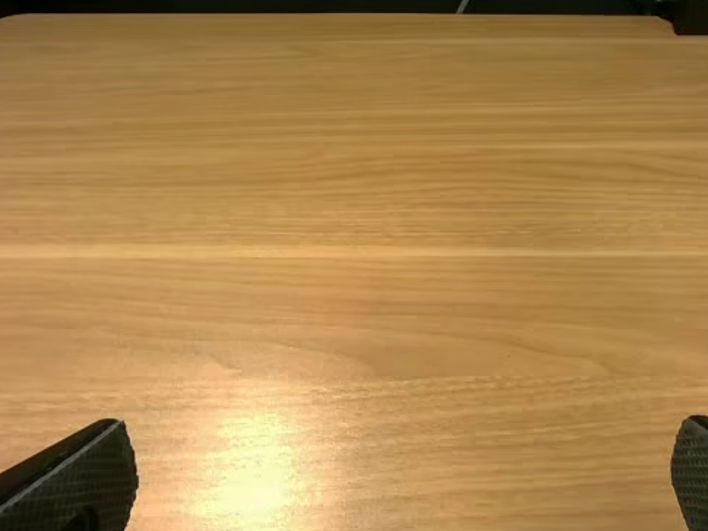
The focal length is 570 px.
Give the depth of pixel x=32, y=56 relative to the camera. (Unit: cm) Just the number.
52.0
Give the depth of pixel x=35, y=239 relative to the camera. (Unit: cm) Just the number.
33.6
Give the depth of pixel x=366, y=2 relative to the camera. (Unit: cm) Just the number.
60.8
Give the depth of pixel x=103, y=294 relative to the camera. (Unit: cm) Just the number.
30.1
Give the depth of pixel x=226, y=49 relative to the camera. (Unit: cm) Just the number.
51.8
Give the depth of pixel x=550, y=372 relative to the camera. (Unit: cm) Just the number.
24.9
